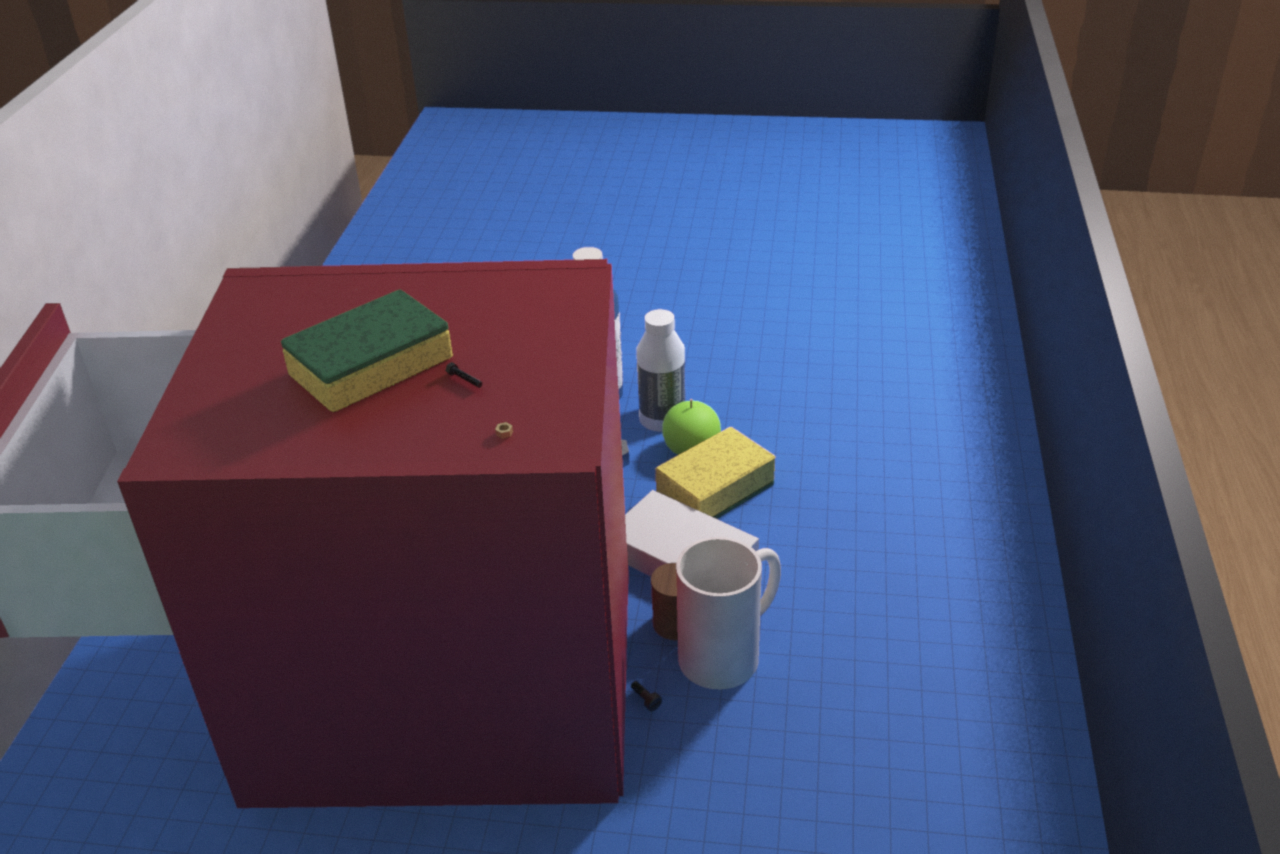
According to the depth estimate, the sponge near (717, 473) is 1.25 meters from the camera.
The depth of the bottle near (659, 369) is 1.32 meters.
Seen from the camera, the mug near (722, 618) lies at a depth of 1.04 meters.
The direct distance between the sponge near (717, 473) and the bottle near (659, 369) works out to 0.14 meters.
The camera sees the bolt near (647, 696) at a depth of 1.07 meters.
